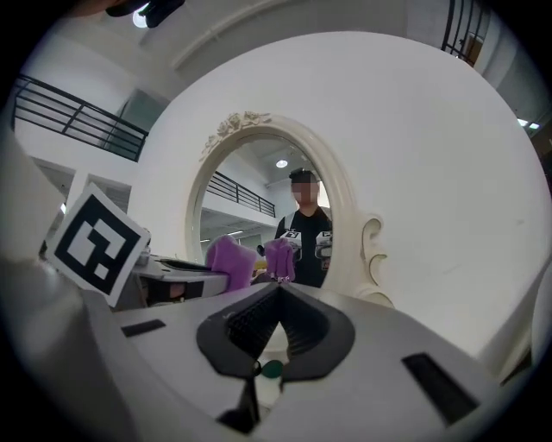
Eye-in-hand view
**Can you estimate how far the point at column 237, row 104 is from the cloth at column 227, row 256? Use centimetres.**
54.0 centimetres

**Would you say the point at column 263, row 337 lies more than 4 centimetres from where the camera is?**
yes

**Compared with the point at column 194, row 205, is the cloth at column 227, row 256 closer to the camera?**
yes

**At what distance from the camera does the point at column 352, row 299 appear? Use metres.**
0.070 metres

